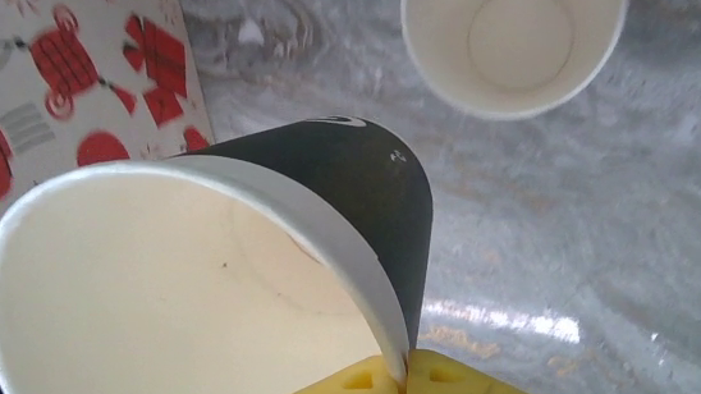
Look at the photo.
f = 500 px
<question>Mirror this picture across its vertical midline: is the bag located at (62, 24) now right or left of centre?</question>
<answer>right</answer>
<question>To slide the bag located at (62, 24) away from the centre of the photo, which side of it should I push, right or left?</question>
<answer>right</answer>
